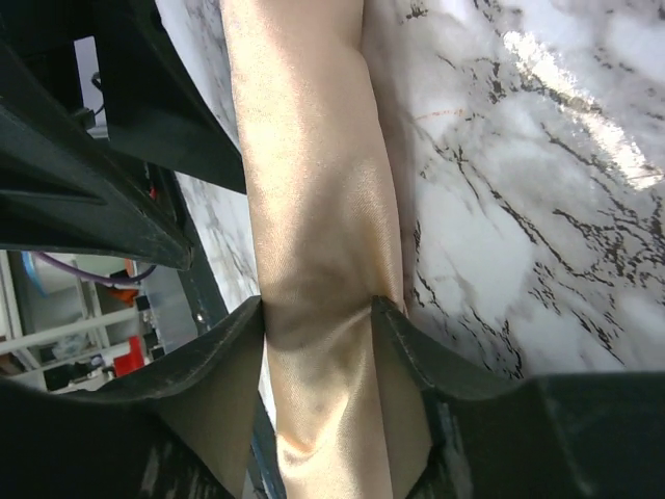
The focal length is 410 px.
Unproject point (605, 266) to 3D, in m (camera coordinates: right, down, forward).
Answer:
(0.057, 0.003, 0.085)

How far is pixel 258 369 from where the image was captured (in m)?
0.13

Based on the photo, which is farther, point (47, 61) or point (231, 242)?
point (231, 242)

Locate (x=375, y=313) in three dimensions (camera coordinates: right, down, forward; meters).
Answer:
(0.013, 0.020, 0.130)

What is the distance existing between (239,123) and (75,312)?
2.45 metres

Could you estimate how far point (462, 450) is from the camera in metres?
0.05

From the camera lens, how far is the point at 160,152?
0.652 ft

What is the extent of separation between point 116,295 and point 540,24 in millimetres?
2467

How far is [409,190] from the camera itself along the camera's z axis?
0.13 meters

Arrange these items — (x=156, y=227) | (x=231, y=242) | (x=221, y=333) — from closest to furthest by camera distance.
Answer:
(x=221, y=333)
(x=156, y=227)
(x=231, y=242)

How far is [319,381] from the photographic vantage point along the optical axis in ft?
0.46

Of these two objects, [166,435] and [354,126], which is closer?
[166,435]

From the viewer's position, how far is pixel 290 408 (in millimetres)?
147

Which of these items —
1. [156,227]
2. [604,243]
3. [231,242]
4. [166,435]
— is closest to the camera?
[166,435]

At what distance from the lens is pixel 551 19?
0.271 feet

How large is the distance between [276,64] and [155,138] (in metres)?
0.11

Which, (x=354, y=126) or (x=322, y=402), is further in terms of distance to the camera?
(x=322, y=402)

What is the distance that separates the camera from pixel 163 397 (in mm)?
63

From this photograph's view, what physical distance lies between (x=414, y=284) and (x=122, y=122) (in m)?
0.16

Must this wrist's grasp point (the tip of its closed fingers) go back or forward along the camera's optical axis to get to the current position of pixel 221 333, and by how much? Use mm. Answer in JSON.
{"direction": "back", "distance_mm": 43}

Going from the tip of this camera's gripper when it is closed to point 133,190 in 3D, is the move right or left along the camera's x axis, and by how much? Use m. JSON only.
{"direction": "left", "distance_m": 0.063}

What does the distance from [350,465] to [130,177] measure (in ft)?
0.41

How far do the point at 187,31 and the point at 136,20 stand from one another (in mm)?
123

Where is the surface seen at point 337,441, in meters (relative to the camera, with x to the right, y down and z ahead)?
(0.001, 0.066, 0.142)

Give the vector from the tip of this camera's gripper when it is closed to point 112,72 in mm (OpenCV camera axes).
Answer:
(-94, -100, 32)

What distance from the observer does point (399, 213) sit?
136 mm

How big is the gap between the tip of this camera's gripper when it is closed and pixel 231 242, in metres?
0.17
